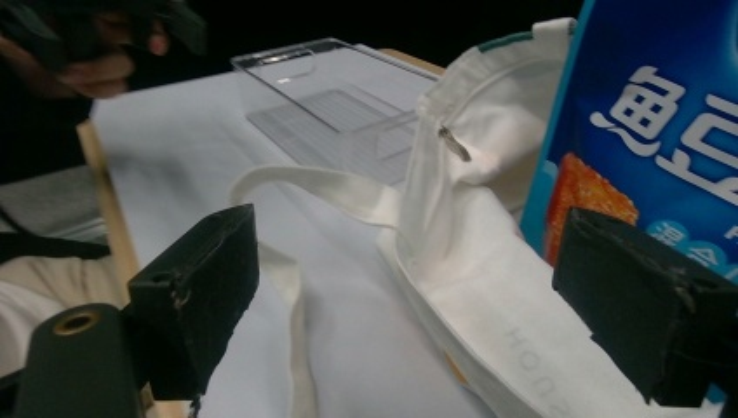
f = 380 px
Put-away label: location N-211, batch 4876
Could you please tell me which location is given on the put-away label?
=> The location given on the label is N-211.
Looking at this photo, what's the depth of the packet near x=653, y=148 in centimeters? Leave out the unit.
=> 18.2
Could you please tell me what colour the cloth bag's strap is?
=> The strap is white or off-white.
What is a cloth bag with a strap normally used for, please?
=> Carrying belongings
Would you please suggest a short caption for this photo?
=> Robot gripper near items on a table
